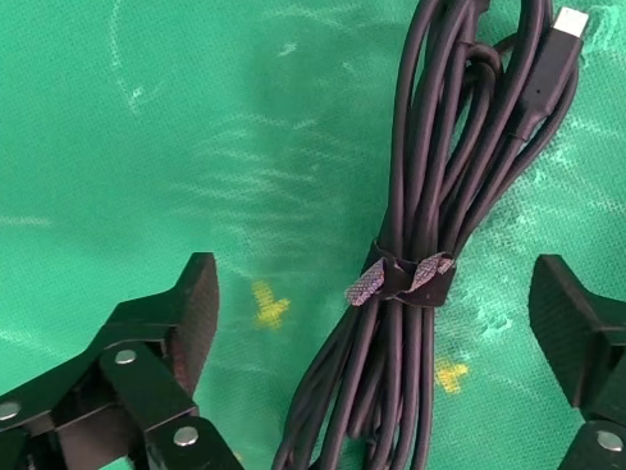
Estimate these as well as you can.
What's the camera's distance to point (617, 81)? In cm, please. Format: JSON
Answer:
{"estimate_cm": 15.9}
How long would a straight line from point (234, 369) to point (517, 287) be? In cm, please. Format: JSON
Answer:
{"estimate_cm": 9.5}
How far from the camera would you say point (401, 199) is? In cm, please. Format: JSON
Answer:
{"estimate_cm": 14.8}
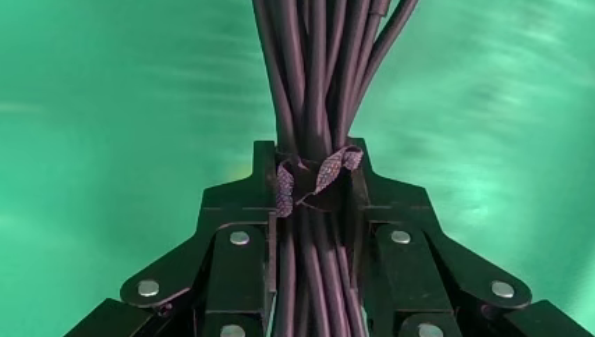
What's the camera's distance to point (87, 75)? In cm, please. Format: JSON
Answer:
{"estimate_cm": 18.2}
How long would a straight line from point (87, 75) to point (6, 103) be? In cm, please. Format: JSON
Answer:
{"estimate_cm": 2.7}
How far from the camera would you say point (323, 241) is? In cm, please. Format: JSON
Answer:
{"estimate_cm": 14.9}
